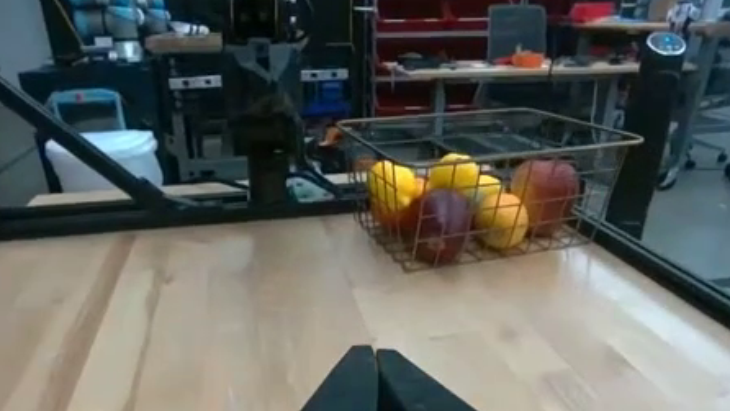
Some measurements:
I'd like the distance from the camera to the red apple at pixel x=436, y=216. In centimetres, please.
Roughly 57.1 cm from the viewpoint.
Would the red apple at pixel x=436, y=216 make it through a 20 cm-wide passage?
yes
